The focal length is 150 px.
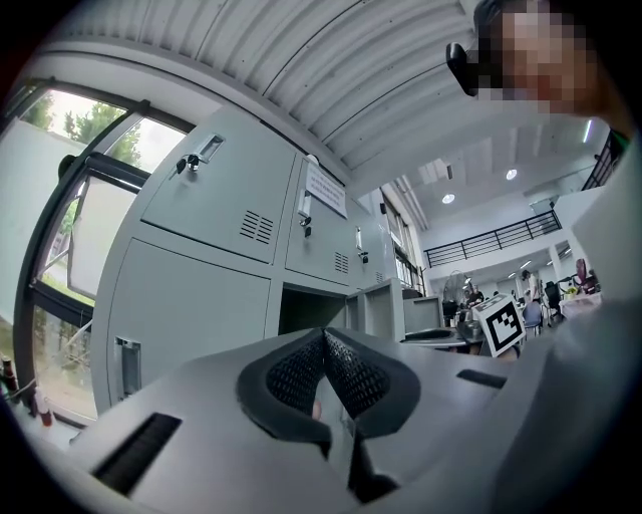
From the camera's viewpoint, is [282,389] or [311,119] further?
[311,119]

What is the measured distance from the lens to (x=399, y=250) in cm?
356.1

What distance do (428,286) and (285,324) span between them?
245.15 inches

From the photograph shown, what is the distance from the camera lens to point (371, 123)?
1.15 meters

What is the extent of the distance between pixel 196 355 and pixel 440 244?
23.393 feet

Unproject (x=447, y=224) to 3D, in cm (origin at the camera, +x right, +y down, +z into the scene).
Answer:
(529.6, -133.8, 514.1)

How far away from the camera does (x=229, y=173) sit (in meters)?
0.29

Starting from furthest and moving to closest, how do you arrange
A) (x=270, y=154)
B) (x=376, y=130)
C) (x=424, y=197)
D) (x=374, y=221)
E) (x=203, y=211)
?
(x=424, y=197)
(x=376, y=130)
(x=374, y=221)
(x=270, y=154)
(x=203, y=211)

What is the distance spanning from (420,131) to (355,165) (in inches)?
31.62

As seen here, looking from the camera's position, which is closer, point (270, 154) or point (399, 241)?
point (270, 154)

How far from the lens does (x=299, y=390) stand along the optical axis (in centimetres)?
6.9

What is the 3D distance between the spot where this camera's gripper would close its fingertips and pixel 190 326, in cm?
22.9

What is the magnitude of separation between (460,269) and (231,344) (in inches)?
274.70

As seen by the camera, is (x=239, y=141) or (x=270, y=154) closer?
(x=239, y=141)

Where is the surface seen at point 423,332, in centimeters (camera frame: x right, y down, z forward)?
(18.5, 13.6, 22.3)

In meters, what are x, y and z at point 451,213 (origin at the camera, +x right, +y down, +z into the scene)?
(5.403, -1.777, 4.955)

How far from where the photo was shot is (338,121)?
116.8 cm

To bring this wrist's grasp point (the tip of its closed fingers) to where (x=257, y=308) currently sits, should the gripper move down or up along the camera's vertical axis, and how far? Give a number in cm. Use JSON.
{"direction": "down", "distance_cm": 4.6}

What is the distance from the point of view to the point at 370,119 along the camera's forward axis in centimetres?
111.7

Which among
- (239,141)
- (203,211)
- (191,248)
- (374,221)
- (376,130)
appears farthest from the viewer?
(376,130)

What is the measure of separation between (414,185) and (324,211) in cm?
531.2

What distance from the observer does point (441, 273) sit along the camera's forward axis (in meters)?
5.03

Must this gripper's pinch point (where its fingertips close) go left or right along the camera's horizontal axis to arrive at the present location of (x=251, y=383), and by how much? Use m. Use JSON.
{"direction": "left", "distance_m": 0.034}

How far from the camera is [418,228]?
18.886ft

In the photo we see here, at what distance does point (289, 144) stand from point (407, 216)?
5.80 meters

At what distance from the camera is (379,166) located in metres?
1.41

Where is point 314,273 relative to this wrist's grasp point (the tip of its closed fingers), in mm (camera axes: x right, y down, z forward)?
(-23, -8, 290)
